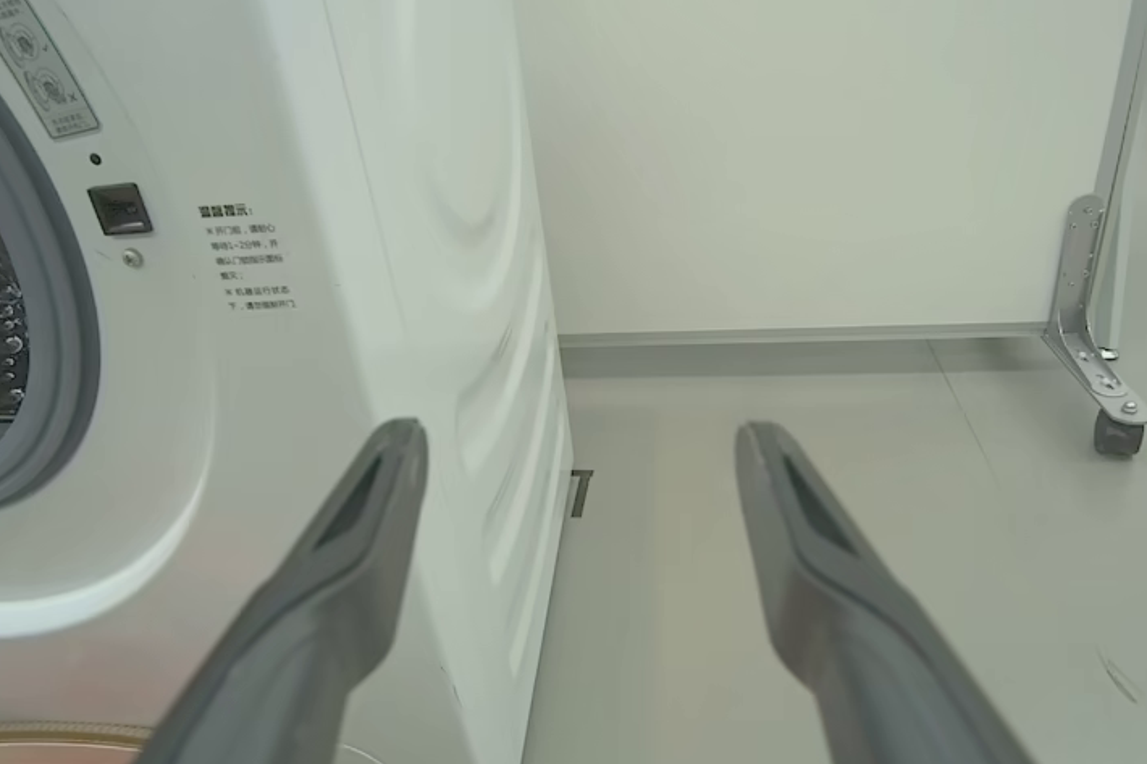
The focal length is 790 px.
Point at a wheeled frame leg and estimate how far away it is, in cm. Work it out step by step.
Location: (1121, 409)
Endpoints: (1064, 228), (1116, 456)
Size in pixels = √((1116 - 1064)² + (456 - 228)²) = 234 px
Real size ≈ 25.5 cm
Distance = focal length · real size / size in pixels = 790 · 25.5 / 234 = 86.1 cm
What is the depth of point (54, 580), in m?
0.443
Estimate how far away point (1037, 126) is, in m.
0.795
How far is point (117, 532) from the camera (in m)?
0.416
